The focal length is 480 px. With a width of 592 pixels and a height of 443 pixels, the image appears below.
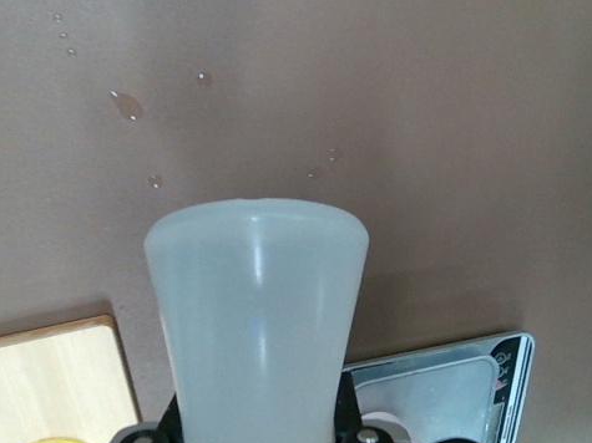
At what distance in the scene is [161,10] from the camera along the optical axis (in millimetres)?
278

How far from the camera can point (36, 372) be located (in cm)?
31.1

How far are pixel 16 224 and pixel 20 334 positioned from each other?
74 millimetres

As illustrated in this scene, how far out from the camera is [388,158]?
354 millimetres

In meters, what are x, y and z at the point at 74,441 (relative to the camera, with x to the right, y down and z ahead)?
(-0.154, 0.153, 0.334)

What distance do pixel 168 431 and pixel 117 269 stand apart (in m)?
0.218

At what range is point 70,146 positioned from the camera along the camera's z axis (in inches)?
11.32

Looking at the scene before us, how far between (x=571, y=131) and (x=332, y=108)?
0.216 m

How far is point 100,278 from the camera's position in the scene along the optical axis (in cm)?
32.0

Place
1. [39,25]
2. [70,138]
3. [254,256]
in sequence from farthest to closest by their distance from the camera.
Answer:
[70,138] → [39,25] → [254,256]

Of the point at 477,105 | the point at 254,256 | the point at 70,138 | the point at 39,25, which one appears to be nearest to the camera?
the point at 254,256

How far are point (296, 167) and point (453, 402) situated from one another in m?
0.244

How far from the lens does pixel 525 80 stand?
1.202 ft

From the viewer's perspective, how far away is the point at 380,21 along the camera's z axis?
0.319 meters

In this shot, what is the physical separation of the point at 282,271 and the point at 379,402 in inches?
11.90

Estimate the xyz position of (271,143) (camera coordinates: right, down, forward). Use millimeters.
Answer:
(-17, -52, 324)

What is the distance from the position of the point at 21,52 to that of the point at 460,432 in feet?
1.430

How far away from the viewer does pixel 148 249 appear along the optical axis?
138mm

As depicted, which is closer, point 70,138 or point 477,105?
point 70,138

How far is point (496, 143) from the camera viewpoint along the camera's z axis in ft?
1.240

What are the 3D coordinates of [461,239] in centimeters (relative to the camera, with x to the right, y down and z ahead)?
(13.8, 1.5, 39.9)

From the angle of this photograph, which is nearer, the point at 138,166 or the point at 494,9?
the point at 138,166

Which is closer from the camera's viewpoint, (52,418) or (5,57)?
(5,57)
